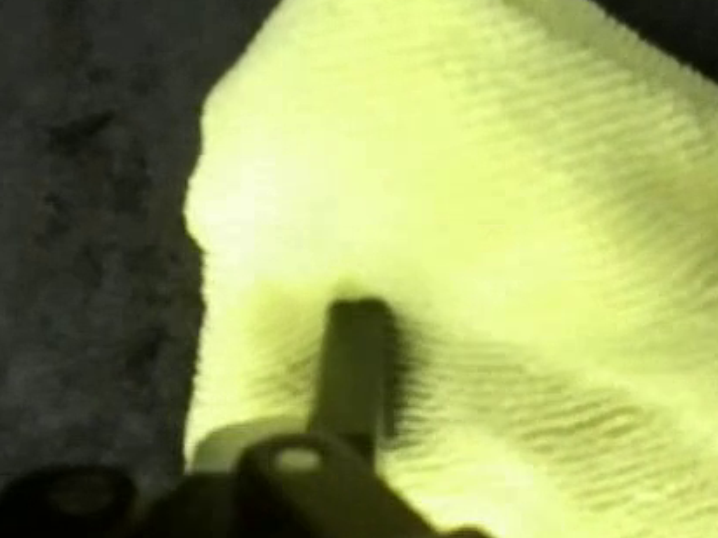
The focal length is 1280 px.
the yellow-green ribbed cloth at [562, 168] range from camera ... 15 centimeters
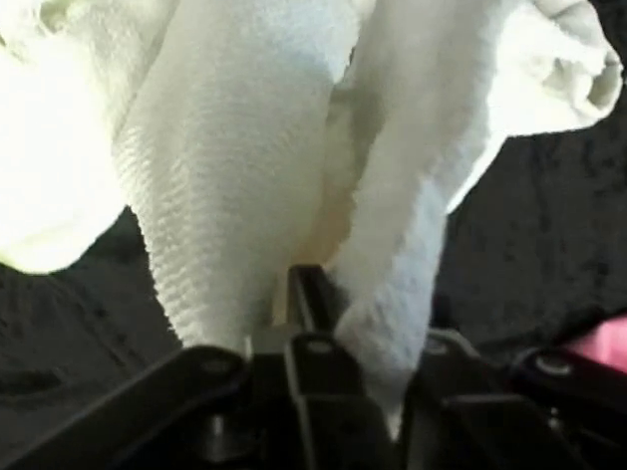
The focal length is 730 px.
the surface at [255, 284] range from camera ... 17 centimeters
